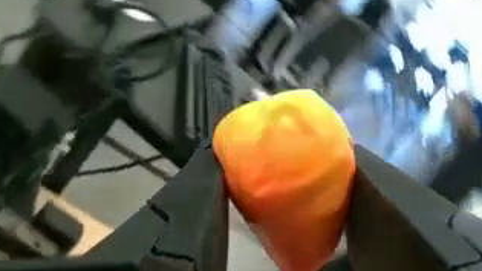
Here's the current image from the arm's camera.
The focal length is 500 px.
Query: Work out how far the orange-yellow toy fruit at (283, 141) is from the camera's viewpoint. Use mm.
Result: around 91 millimetres
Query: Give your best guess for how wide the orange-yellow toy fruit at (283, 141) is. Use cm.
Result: around 2.5 centimetres
